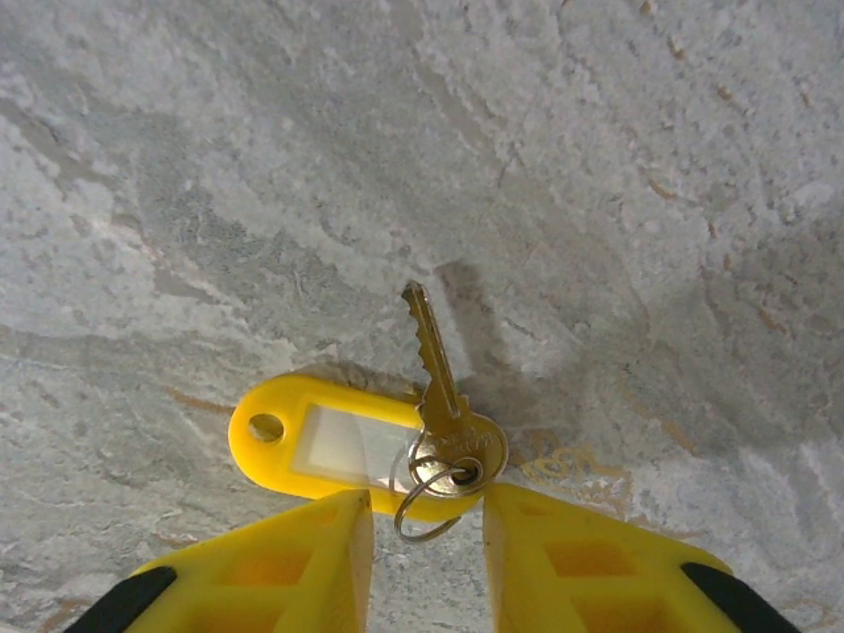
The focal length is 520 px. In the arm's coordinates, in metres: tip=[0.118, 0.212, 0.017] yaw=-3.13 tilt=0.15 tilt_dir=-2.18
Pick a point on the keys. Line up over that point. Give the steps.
Keys: at (449, 423)
Going straight down, the gripper lands at: (427, 499)
Offset right in the picture ≈ 0.004 m
Offset up in the picture ≈ 0.016 m
Picture right, in the arm's axes = (cos(yaw), sin(yaw)) = (cos(-3.13), sin(-3.13)) = (-1.000, -0.012)
Picture up, in the arm's axes = (-sin(yaw), cos(yaw)) = (0.012, -1.000)
Move = offset right × picture right + offset up × picture up = 0.004 × (-1.000, -0.012) + 0.016 × (0.012, -1.000) = (-0.004, -0.016) m
Target = tip + move = (0.118, 0.212) + (-0.004, -0.016) = (0.114, 0.196) m
Length of the move = √((-0.004)² + (-0.016)²) = 0.016 m
Lined up before moving (within 0.02 m)? 0.016 < 0.02, so yes
